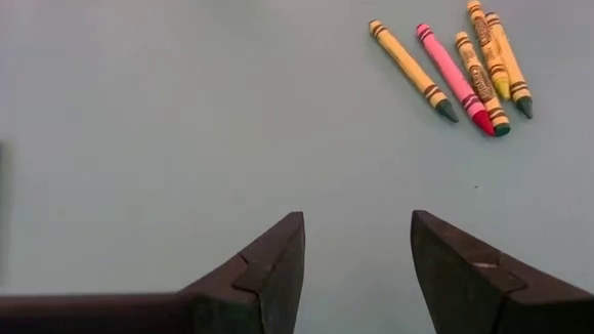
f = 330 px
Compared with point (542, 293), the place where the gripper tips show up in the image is higher.
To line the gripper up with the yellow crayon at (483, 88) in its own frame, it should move 3.1 in to the right and 1.4 in up.
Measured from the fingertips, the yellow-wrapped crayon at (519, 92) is 5.5 in away.
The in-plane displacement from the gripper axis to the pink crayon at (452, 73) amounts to 2.5 in to the right and 1.7 in up.
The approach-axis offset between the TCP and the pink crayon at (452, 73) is 4.2 in.
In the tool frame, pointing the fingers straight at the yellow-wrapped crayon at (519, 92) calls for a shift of 3.9 in to the right and 1.3 in up.
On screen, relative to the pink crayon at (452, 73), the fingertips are lower.
